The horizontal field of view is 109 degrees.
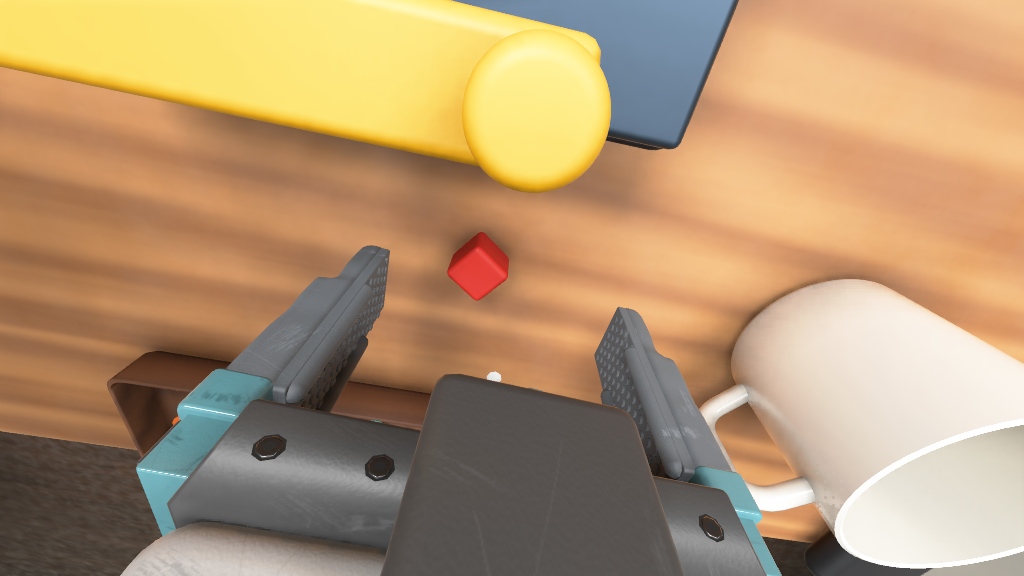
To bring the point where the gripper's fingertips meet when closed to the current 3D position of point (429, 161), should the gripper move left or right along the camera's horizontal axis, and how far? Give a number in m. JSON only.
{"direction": "left", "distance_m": 0.036}

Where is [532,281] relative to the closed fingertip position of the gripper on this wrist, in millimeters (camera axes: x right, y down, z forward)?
(17, -11, 59)

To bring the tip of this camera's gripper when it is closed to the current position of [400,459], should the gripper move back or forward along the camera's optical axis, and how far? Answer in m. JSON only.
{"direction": "back", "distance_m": 0.094}

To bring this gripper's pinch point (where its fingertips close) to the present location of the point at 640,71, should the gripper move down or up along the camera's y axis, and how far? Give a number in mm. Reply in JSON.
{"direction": "up", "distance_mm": 68}

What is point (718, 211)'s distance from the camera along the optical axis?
0.193 m

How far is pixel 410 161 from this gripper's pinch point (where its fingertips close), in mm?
88

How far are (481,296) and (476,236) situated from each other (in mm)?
32

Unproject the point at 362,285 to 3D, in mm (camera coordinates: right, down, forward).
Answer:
(-49, -1, 121)

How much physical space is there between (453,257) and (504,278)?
0.104ft

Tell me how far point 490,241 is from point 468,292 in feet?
0.098

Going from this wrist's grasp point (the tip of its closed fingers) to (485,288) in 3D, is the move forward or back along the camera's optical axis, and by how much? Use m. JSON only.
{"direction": "forward", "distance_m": 0.034}

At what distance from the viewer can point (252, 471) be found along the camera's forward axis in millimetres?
56

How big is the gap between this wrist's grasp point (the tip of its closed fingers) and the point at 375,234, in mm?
92

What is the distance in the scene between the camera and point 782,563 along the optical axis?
1.873 m

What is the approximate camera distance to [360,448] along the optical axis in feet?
0.210

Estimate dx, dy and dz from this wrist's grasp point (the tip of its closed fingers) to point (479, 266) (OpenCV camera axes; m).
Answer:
(-0.011, -0.018, 0.028)

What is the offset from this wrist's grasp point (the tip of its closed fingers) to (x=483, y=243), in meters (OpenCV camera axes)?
(-0.009, -0.030, 0.031)

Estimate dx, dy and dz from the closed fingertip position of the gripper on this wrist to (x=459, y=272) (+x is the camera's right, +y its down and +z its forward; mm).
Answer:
(-21, -15, 30)

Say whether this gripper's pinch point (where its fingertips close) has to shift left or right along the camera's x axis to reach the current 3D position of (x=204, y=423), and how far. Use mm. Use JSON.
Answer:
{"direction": "left", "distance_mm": 53}

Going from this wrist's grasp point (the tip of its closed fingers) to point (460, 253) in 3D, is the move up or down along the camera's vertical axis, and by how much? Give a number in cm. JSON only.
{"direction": "up", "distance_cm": 2.6}
